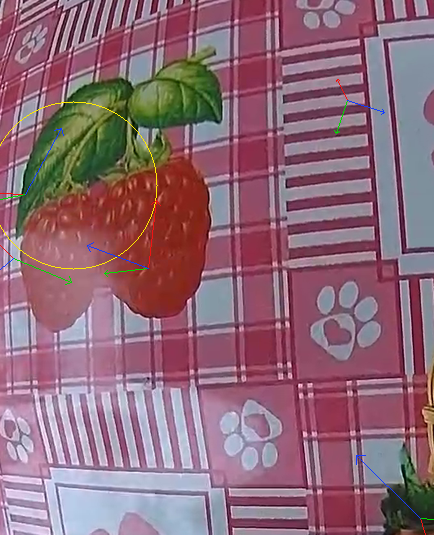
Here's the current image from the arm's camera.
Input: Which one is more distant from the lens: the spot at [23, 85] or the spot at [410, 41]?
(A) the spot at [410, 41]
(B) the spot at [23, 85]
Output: B
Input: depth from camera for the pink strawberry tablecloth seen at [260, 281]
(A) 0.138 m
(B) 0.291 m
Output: A
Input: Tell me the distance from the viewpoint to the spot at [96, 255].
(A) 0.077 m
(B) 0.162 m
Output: B
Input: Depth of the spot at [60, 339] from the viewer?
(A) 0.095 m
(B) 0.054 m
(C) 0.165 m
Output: C
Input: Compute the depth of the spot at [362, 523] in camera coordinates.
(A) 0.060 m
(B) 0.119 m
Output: B
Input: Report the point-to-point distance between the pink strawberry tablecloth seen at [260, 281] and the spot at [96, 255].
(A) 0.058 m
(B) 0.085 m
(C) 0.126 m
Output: A
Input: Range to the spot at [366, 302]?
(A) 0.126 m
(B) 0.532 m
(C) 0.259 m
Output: A
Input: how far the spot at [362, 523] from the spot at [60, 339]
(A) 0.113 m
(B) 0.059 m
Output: A
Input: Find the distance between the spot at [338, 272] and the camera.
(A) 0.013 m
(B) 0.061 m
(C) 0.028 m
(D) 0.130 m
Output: D
